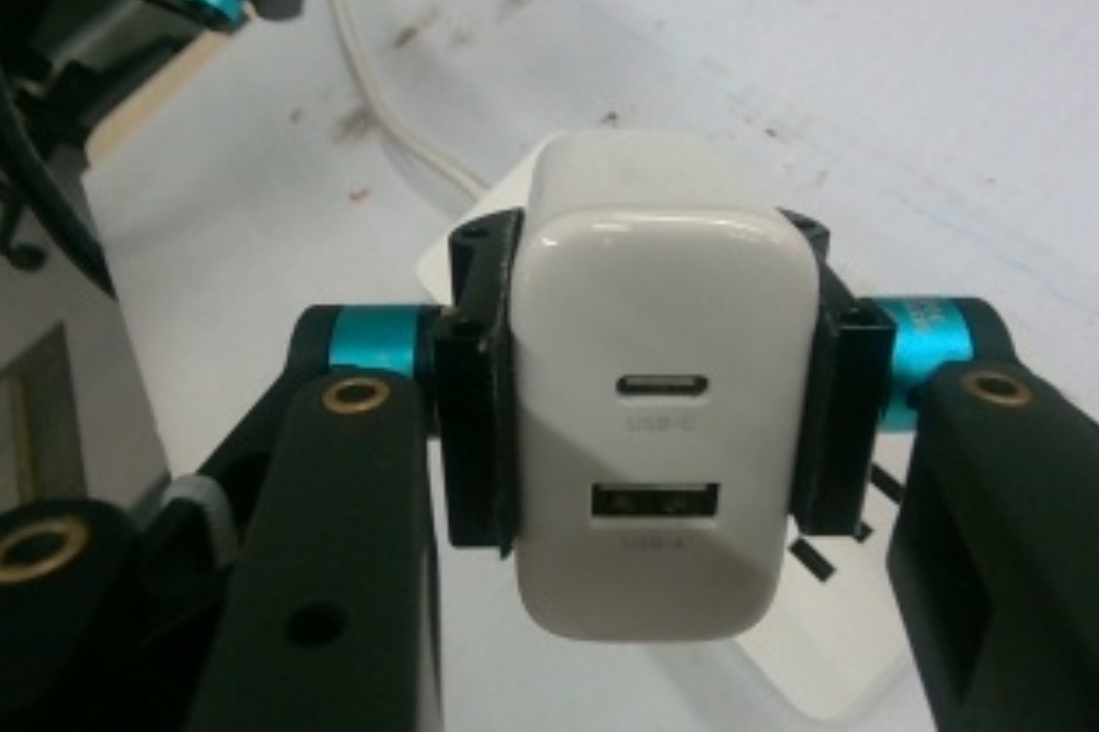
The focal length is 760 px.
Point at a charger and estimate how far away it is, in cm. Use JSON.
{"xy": [666, 267], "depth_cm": 8.2}
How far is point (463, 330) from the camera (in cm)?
8.6
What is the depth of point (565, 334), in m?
0.09
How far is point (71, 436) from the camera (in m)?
1.36
